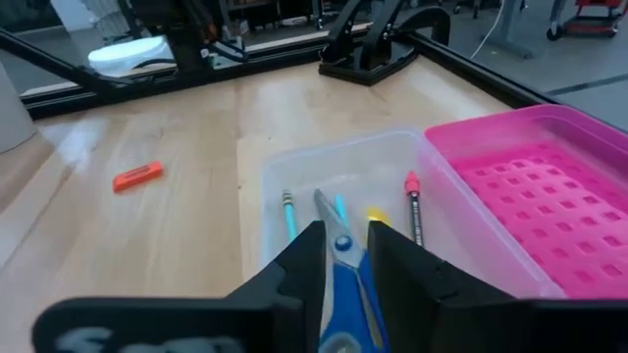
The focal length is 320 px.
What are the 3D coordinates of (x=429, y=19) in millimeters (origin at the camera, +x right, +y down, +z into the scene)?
(195, -272, 539)

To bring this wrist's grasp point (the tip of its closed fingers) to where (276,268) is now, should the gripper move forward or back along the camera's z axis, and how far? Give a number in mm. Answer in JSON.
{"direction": "back", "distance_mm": 39}

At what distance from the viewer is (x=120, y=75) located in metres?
0.580

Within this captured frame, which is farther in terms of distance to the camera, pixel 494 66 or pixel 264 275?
pixel 494 66

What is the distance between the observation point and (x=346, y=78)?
453 millimetres

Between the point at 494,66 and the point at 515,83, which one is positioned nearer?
the point at 515,83

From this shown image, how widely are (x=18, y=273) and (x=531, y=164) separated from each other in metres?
0.417

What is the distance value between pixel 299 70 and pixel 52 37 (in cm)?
561.8

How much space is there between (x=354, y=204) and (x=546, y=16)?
379.2cm

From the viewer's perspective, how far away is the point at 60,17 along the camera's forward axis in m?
4.329

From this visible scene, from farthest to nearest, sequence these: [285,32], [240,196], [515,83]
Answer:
[285,32]
[515,83]
[240,196]

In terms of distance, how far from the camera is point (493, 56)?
8.525 feet

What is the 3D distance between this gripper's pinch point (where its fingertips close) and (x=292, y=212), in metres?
0.140

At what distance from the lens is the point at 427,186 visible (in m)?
0.244

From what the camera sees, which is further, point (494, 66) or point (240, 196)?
point (494, 66)

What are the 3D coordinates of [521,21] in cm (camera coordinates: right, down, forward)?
(202.2, -154.4, 308.1)

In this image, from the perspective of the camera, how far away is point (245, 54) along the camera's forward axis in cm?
53.6

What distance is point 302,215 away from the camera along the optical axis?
0.248 m

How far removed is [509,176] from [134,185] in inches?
13.51

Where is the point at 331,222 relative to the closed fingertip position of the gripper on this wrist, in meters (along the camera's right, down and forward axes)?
(0.001, 0.014, 0.124)

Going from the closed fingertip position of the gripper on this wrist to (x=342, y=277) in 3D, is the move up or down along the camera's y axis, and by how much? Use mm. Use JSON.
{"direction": "down", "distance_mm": 42}

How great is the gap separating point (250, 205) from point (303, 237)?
0.622 feet

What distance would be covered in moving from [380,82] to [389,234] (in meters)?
0.383

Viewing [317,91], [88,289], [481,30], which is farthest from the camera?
[481,30]

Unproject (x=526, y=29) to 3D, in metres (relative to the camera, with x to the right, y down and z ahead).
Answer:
(1.987, -1.399, 2.957)

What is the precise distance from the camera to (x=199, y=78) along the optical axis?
51.6cm

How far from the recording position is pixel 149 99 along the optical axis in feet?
1.656
